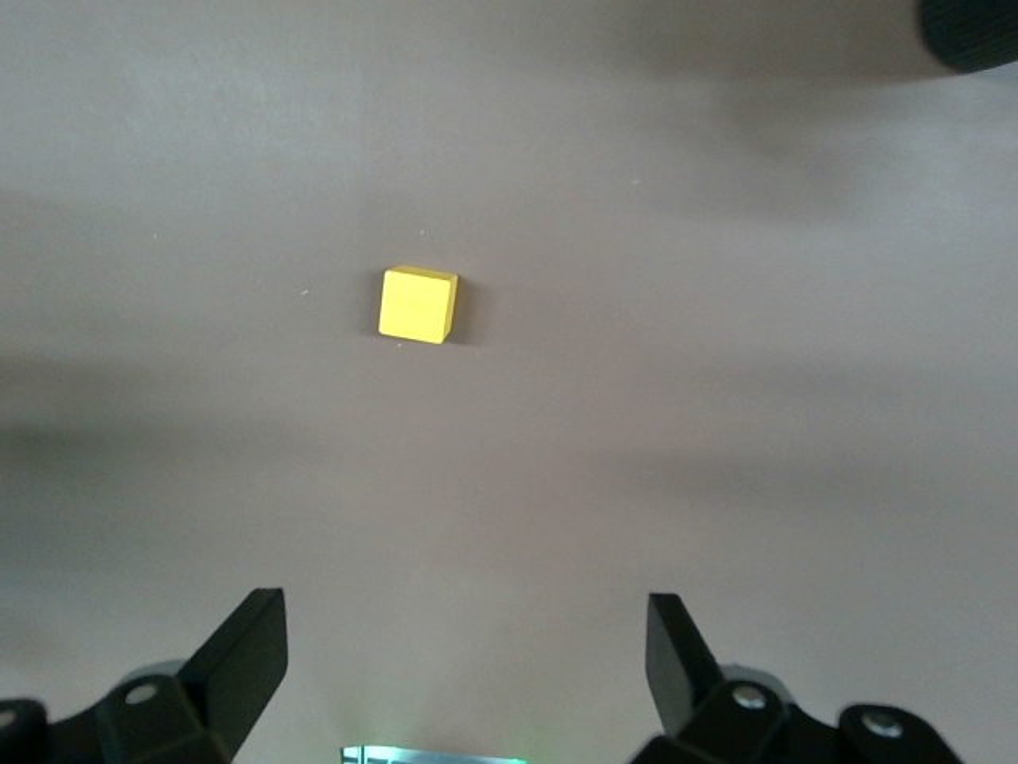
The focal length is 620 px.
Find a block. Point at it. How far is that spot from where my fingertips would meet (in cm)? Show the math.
Where the fingertips would meet: at (472, 608), depth ≈ 16.4 cm
Block: at (419, 304), depth ≈ 46.5 cm
Ahead = object depth − fingertip depth = 46.5 − 16.4 = 30.1 cm
Right of the fingertips ≈ -6.0 cm
Down from the fingertips ≈ -12.0 cm
Total distance = √(ahead² + right² + down²) = √(30.1² + (-6.0)² + (-12.0)²) = 33.0 cm
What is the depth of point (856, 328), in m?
0.50
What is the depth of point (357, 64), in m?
0.46
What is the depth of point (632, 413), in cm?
53.1
